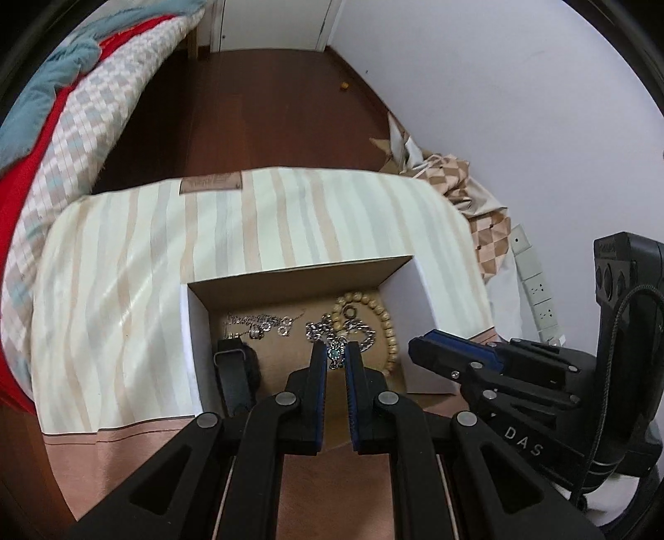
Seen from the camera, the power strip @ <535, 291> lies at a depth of 64 cm.
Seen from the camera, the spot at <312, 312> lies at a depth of 23 cm.
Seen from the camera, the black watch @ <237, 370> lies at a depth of 15 cm.
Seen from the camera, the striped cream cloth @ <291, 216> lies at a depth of 27 cm.
